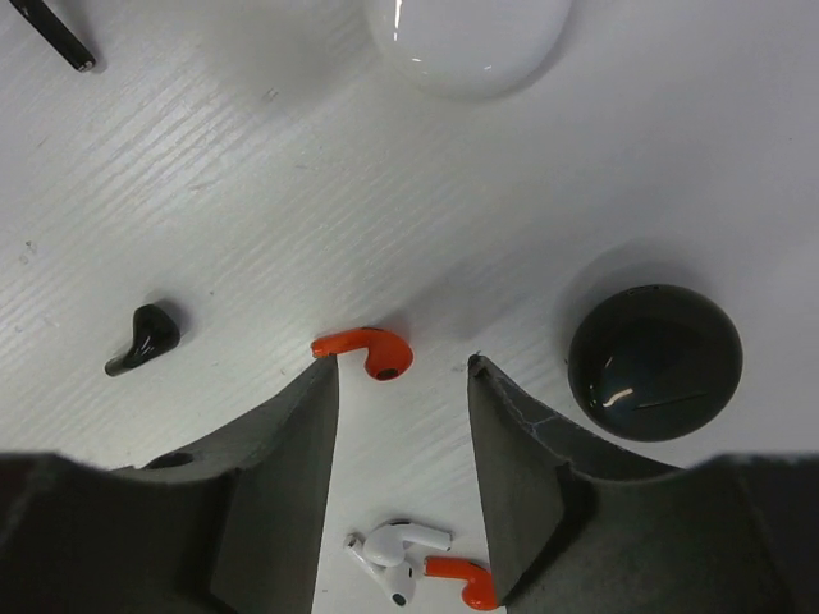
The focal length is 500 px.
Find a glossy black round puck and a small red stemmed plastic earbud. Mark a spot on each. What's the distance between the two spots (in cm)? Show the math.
Glossy black round puck: at (653, 362), depth ≈ 13.9 cm
Small red stemmed plastic earbud: at (389, 349), depth ≈ 15.7 cm
Offset across the image ≈ 7.5 cm
Depth offset = 15.7 − 13.9 = 1.8 cm
Total distance = √(offset across the image² + depth offset²) = √(7.5² + 1.8²) = 7.7 cm
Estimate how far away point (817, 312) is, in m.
0.153
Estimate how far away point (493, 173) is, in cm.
14.2
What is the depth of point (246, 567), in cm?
6.7
